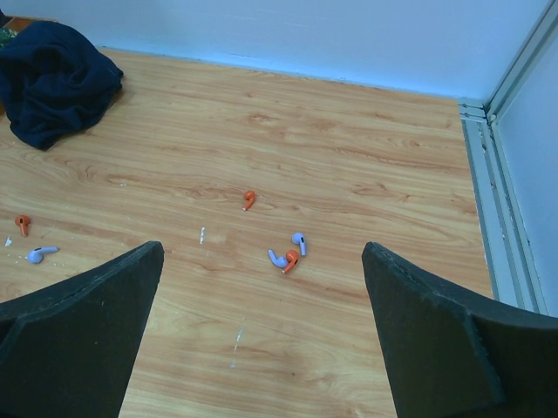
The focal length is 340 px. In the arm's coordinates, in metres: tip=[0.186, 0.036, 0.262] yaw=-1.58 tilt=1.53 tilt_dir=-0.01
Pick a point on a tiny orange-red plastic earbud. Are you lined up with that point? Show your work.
Tiny orange-red plastic earbud: pixel (250, 196)
Where the gripper would land, going straight down: (262, 376)
Offset right in the picture: about -0.024 m
Offset up in the picture: about 0.238 m
Picture right, in the arm's axes = (cos(yaw), sin(yaw)) = (cos(-1.58), sin(-1.58)) = (-0.009, -1.000)
Picture up, in the arm's axes = (-sin(yaw), cos(yaw)) = (1.000, -0.009)
Move = offset right * picture right + offset up * picture up = -0.024 * (-0.009, -1.000) + 0.238 * (1.000, -0.009) = (0.238, 0.022) m
Goal = tip + move = (0.186, 0.036) + (0.238, 0.022) = (0.424, 0.058) m
Distance to move = sqrt(0.238^2 + 0.022^2) = 0.239 m
Lined up (within 0.02 m)? 0.239 >= 0.02, so no
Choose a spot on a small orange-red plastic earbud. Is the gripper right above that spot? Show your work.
Small orange-red plastic earbud: pixel (291, 256)
Where the gripper would land, going straight down: (262, 376)
Offset right in the picture: about 0.033 m
Offset up in the picture: about 0.137 m
Picture right, in the arm's axes = (cos(yaw), sin(yaw)) = (cos(-1.58), sin(-1.58)) = (-0.009, -1.000)
Picture up, in the arm's axes = (-sin(yaw), cos(yaw)) = (1.000, -0.009)
Move = offset right * picture right + offset up * picture up = 0.033 * (-0.009, -1.000) + 0.137 * (1.000, -0.009) = (0.137, -0.034) m
Goal = tip + move = (0.186, 0.036) + (0.137, -0.034) = (0.323, 0.002) m
Distance to move = sqrt(0.137^2 + (-0.034)^2) = 0.141 m
Lined up (within 0.02 m)? 0.141 >= 0.02, so no
